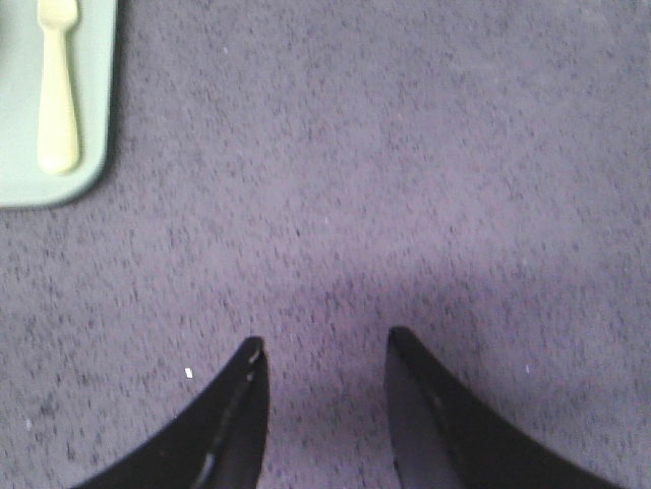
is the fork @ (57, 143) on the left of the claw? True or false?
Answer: true
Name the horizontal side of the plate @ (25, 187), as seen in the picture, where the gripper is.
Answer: right
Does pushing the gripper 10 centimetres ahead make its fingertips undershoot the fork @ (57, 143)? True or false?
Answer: true
